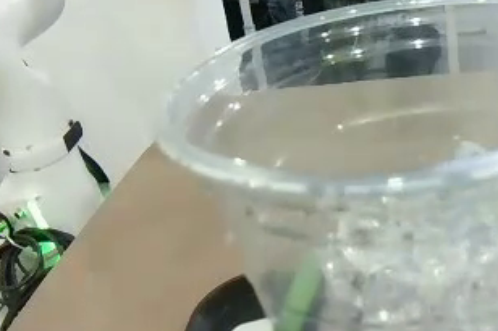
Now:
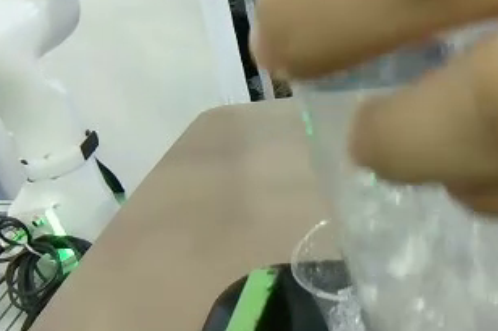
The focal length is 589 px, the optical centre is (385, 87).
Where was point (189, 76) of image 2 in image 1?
[179, 61]
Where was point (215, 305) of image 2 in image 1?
[195, 313]
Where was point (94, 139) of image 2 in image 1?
[78, 130]
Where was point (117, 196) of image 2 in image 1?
[102, 187]
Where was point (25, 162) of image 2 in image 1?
[7, 152]
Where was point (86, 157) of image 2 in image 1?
[69, 148]
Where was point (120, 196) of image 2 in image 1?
[105, 187]
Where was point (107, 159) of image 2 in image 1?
[92, 148]
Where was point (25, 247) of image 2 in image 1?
[6, 240]
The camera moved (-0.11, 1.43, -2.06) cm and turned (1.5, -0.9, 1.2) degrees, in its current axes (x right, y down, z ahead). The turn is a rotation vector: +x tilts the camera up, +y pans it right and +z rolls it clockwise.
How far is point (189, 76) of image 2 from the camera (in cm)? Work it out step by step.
Same point in image 1: (179, 61)
Lens distortion: too large to triangulate
Depth ≈ 191.9 cm
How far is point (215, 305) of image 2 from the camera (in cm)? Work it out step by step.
Same point in image 1: (195, 313)
Lens distortion: too large to triangulate
Depth ≈ 45.0 cm
